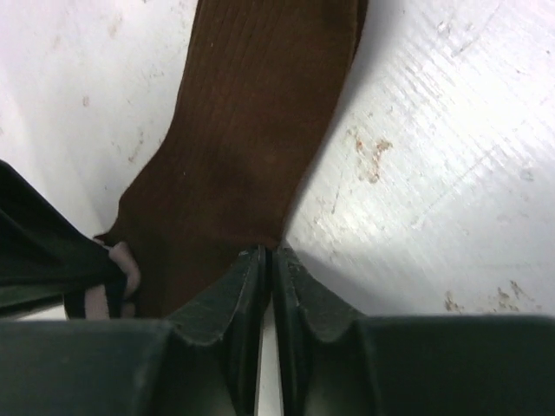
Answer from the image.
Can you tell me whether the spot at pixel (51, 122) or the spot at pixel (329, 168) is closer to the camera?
The spot at pixel (329, 168).
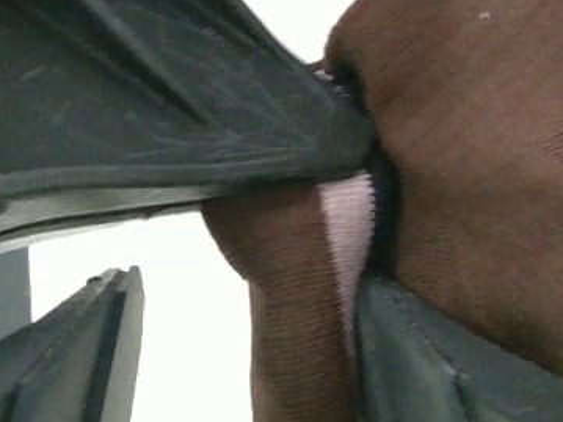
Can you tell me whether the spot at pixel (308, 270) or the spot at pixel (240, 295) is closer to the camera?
The spot at pixel (308, 270).
